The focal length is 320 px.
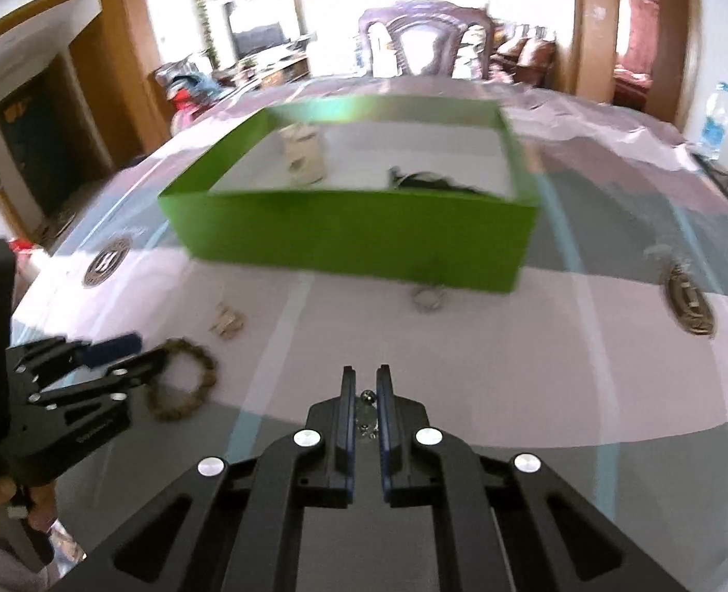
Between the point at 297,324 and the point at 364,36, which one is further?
the point at 364,36

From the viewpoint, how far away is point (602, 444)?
126 millimetres

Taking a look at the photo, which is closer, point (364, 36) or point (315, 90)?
point (315, 90)

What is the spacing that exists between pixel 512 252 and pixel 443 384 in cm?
8.6

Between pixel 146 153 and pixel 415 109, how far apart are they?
359.7 cm

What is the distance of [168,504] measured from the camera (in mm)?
50

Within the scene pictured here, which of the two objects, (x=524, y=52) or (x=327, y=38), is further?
(x=327, y=38)

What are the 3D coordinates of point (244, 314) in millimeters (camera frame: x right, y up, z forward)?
(-86, -13, 217)

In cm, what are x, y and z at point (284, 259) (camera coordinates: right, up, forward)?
(-5.9, 2.7, 22.9)

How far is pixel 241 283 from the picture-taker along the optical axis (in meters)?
0.237

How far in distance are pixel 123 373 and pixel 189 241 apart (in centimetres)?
13.3

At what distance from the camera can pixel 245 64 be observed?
285.3 cm

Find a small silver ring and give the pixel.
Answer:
(427, 299)

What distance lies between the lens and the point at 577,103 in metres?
0.485

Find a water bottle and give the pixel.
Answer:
[711, 127]

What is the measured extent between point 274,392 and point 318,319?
5.6 centimetres

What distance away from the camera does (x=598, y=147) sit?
31.8cm

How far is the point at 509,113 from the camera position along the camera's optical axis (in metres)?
0.425

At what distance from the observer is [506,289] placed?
197 millimetres
